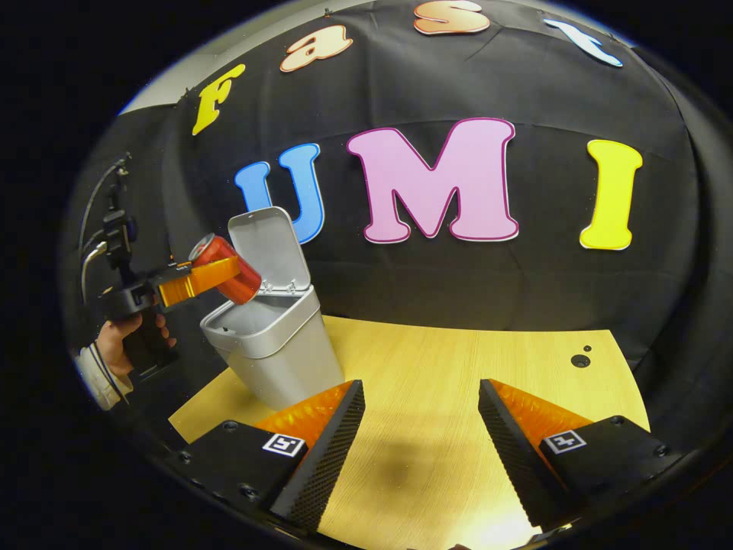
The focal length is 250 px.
farther of the table at pixel x=453, y=381 and the bin at pixel x=272, y=347 = The table
point x=396, y=140 z-depth = 20 inches
estimated depth of point x=266, y=182 = 27 inches
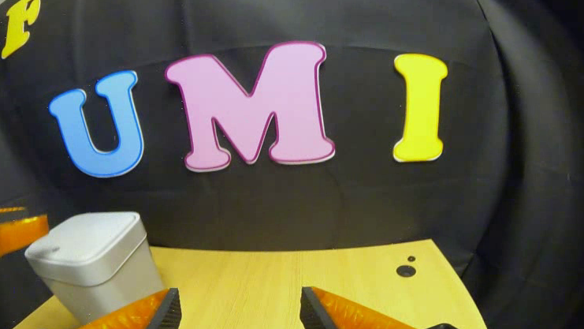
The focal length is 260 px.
farther of point x=148, y=186 and point x=365, y=320 = Point x=148, y=186
the bin at pixel x=98, y=267 z-depth = 11 inches
estimated depth of point x=248, y=277 = 25 inches
